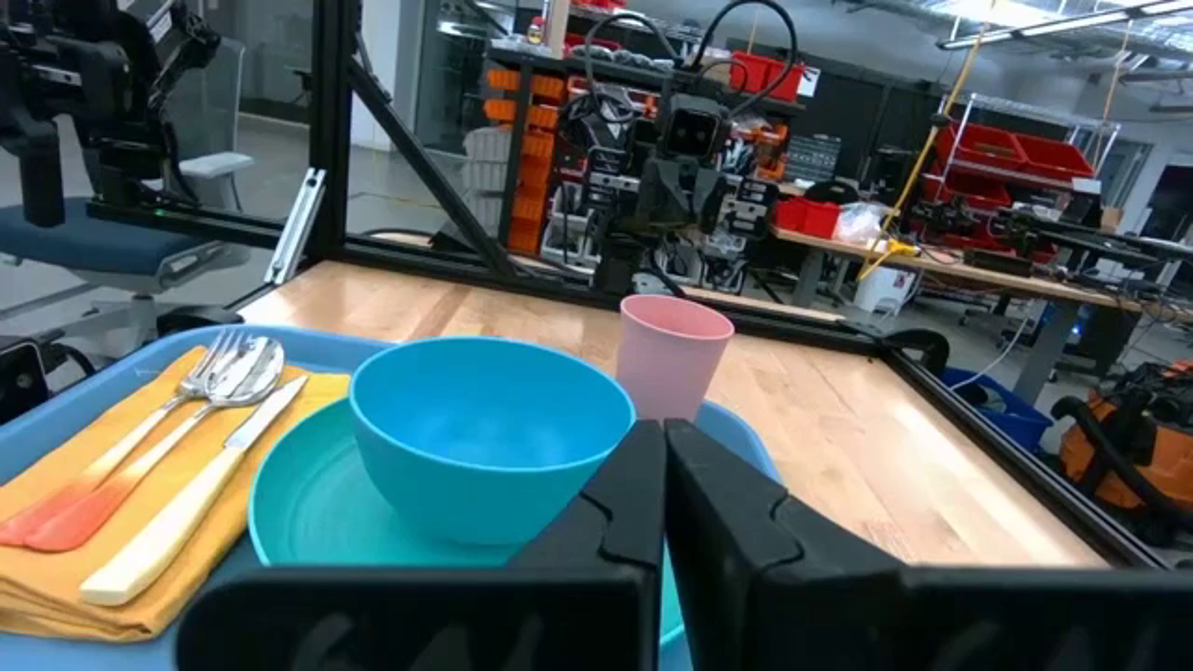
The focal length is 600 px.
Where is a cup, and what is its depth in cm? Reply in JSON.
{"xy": [664, 334], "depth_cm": 39.4}
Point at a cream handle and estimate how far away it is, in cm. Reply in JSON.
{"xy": [114, 586], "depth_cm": 24.3}
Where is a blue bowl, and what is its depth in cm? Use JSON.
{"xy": [494, 420], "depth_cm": 37.8}
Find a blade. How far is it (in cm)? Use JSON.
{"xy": [246, 435], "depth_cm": 35.5}
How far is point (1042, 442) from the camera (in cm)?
263.5
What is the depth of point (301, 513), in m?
0.307
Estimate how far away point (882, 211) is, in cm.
241.7
